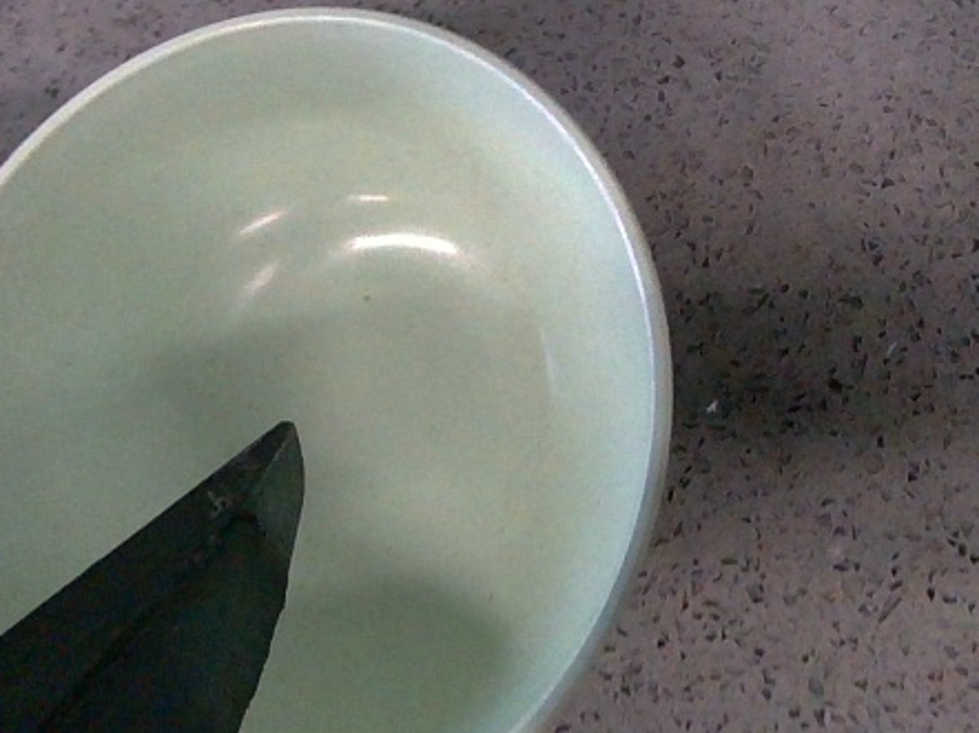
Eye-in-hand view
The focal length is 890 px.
The gripper must shift which way to line up with the green bowl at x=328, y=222, left or right? left
Tell me whether the jaws would still fall short of the green bowl once pushed 20cm along their axis. Nope
